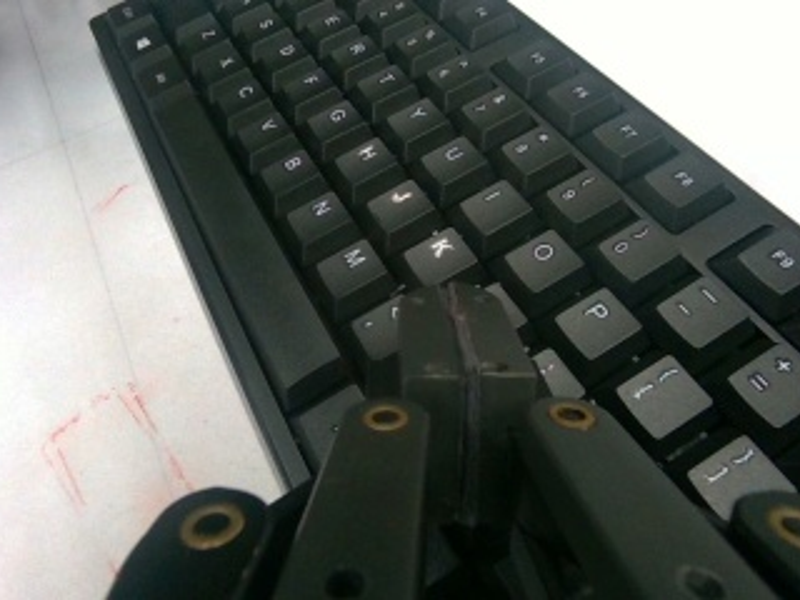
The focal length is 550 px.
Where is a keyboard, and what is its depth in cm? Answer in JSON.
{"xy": [391, 148], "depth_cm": 15.5}
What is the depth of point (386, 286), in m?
0.13
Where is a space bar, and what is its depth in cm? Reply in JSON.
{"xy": [293, 343], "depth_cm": 12.4}
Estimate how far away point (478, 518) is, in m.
0.08
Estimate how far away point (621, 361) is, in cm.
11.2
